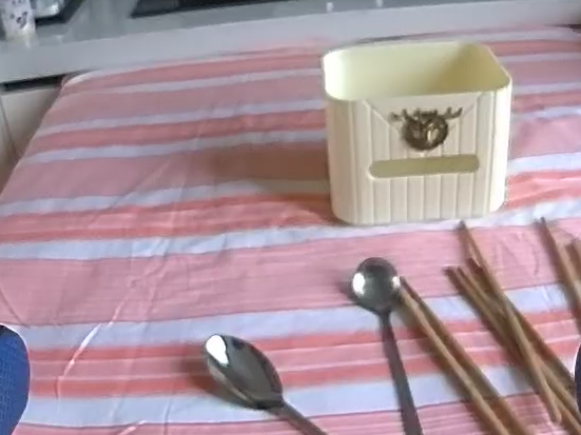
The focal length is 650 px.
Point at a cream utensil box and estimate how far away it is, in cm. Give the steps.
Pixel: (419, 117)
Edge pixels: (326, 137), (509, 126)
Apparent size = √((509 - 326)² + (137 - 126)²) = 183 px
True size ≈ 15.5 cm
Depth = focal length · true size / apparent size = 650 · 15.5 / 183 = 55.1 cm
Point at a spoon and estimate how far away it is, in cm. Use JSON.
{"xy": [237, 363], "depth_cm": 42.0}
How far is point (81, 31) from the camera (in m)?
1.004
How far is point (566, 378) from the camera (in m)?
0.391
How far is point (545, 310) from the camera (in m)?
0.457
